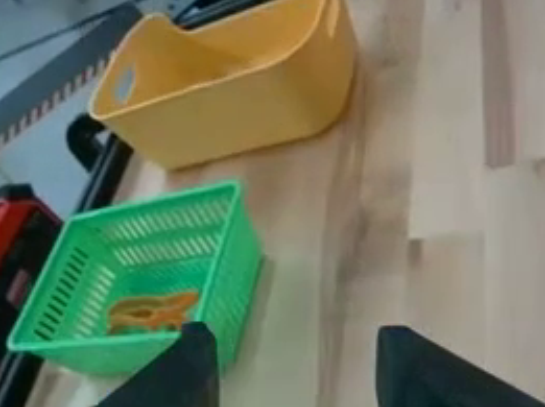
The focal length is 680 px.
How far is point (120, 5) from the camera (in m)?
3.408
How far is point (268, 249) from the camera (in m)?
0.451
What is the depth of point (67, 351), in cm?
40.8
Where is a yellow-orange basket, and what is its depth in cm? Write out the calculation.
Location: (220, 90)
Opposite edges: (107, 124), (351, 27)
Apparent span = √((351 - 107)² + (124 - 27)²) = 263 px
Actual span ≈ 19.6 cm
Distance = focal length · actual span / apparent span = 680 · 19.6 / 263 = 50.7 cm
